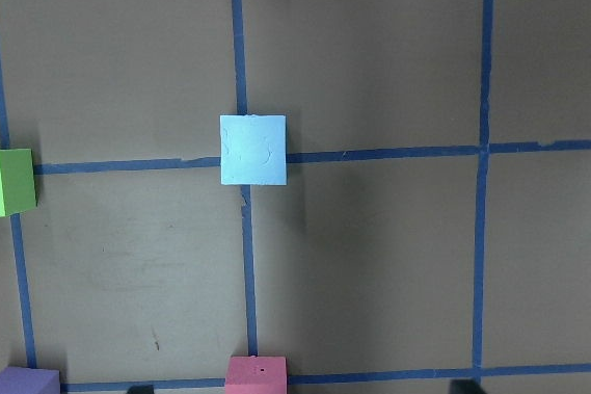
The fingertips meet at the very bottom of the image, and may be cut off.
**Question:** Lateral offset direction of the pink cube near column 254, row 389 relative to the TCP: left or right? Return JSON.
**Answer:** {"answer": "left"}

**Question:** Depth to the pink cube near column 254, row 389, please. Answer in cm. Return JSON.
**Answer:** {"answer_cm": 47.5}

